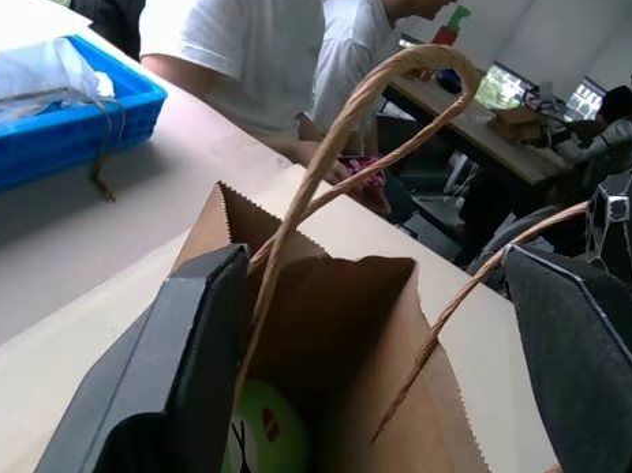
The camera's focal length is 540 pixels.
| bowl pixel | not visible |
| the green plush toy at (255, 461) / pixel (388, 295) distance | 9 centimeters |
